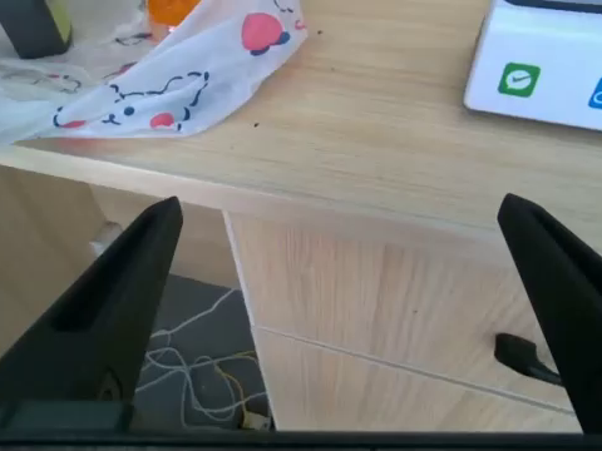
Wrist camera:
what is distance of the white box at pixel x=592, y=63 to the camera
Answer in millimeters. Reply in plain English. The depth of the white box at pixel x=592, y=63 is 169 millimetres.
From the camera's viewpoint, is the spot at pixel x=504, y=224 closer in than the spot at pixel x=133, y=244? Nope
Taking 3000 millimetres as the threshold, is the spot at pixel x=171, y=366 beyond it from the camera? Nope
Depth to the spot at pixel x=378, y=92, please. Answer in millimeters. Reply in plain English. The distance from the camera to the spot at pixel x=378, y=92 is 217 millimetres.
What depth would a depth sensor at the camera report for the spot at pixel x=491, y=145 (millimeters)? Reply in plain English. As far as I can tell, the spot at pixel x=491, y=145 is 187 millimetres from the camera.
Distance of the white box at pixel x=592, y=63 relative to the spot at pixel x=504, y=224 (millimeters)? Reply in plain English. The vector from the spot at pixel x=504, y=224 to the white box at pixel x=592, y=63 has a length of 104 millimetres.
